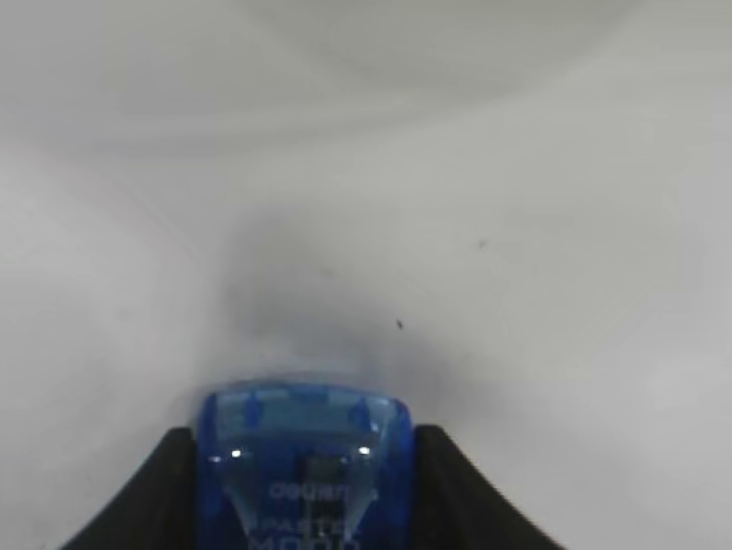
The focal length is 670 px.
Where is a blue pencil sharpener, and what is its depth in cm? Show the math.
Position in the image: (301, 543)
Edge pixels: (198, 511), (408, 511)
Size in the image = 408 - 198 = 210 px
Real size ≈ 3.3 cm
Distance from the camera = focal length × real size / size in the image = 670 × 3.3 / 210 = 10.5 cm
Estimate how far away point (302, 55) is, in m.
0.11
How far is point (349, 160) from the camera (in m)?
0.12
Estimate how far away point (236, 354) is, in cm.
12.0
